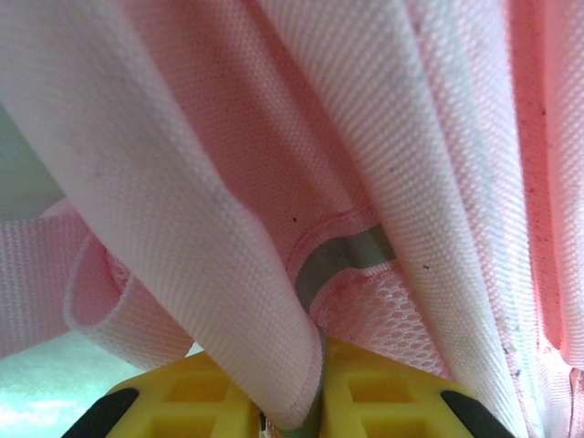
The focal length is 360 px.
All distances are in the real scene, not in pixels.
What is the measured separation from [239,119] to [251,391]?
0.172ft

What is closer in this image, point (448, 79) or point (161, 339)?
point (448, 79)

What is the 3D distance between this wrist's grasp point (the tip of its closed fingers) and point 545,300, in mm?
69

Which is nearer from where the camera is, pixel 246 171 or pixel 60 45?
pixel 60 45

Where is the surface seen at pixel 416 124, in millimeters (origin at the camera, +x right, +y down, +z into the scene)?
(21, -16, 58)

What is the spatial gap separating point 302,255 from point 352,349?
2.4cm

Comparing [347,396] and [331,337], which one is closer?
[347,396]

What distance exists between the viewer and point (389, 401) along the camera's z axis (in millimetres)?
68

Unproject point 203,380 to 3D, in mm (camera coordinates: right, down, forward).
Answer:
(-16, 32, 71)

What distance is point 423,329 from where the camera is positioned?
0.09 m

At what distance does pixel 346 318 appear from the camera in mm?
91

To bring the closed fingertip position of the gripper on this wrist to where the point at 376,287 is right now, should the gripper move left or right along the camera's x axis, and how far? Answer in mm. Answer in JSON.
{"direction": "right", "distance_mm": 21}

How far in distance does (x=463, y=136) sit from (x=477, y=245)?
2.3 centimetres

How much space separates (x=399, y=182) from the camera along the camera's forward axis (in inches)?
2.53

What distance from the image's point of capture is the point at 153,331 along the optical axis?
7.7 centimetres

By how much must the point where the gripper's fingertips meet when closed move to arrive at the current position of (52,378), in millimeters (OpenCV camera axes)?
(-67, 10, 7)

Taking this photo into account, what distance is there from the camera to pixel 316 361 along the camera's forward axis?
6.7cm

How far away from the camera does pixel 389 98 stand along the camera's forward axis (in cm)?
5.6

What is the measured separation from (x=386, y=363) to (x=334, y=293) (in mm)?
22

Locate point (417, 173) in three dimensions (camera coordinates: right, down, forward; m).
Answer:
(0.023, -0.008, 0.062)

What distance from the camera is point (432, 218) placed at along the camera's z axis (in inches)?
2.62

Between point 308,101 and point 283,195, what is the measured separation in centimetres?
2.2

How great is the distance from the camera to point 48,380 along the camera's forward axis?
101 millimetres

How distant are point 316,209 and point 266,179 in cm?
1.3
